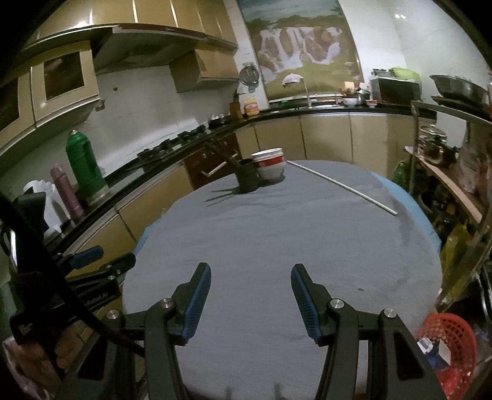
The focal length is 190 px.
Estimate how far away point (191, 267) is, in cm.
41.3
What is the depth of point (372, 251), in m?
0.314
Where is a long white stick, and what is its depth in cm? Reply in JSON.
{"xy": [347, 188], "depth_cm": 52.1}
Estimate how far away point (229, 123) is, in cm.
179.7
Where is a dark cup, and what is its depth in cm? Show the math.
Pixel: (246, 174)
Endpoints: (237, 178), (257, 172)
Size in pixels = sqrt((257 - 237)**2 + (178 - 172)**2) = 21 px
Actual size ~ 7.2 cm
Depth = focal length * actual size / size in pixels = 190 * 7.2 / 21 = 65.1 cm
